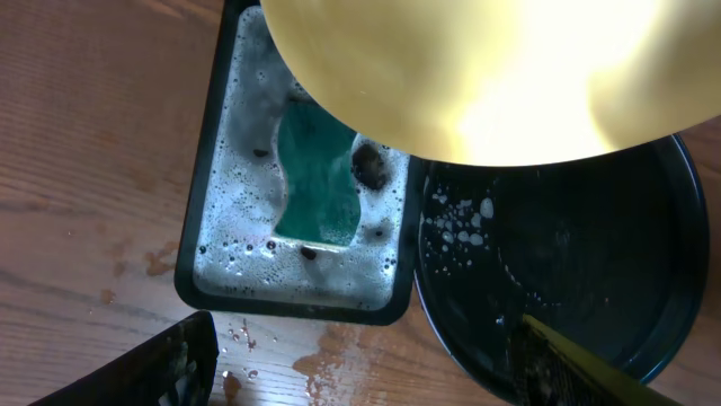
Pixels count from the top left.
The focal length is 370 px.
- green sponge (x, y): [318, 175]
